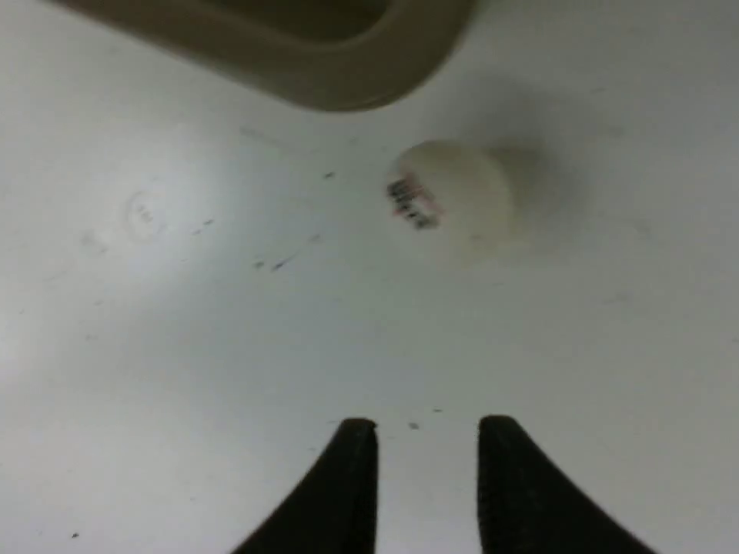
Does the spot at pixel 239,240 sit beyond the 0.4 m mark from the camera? no
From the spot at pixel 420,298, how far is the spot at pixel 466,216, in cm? 4.5 cm
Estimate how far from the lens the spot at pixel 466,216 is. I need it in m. About 0.195 m.
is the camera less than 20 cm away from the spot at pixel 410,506 no
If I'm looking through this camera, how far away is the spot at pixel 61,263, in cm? Approximately 29.1 cm.
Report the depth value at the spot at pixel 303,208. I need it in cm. It's 24.4 cm away.
